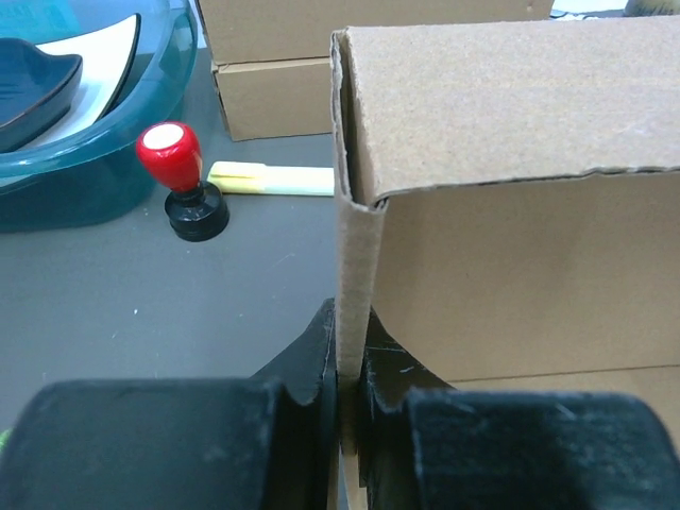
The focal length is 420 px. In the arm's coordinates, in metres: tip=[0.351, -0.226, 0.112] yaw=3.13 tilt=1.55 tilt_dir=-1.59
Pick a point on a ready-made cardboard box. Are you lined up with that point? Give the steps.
Ready-made cardboard box: pixel (508, 151)
Spot straight below the gripper: (348, 309)
Gap right in the image ~ 0.027 m
Gap up in the image ~ -0.023 m (measured in the arm's xy plane; from this camera angle, the point appears above the landing spot)
Image right, in the arm's axes = (cos(yaw), sin(yaw)) = (cos(3.13), sin(3.13)) = (-1.000, 0.012)
Image up, in the arm's axes = (-sin(yaw), cos(yaw)) = (-0.012, -1.000)
Move = gap right * image right + gap up * image up = 0.027 * (-1.000, 0.012) + (-0.023) * (-0.012, -1.000) = (-0.027, 0.023) m
New position = tip + move = (0.351, -0.226) + (-0.027, 0.023) = (0.324, -0.203) m
Distance to move = sqrt((-0.027)**2 + 0.023**2) = 0.035 m
Lined up (within 0.02 m)? 0.035 >= 0.02, so no
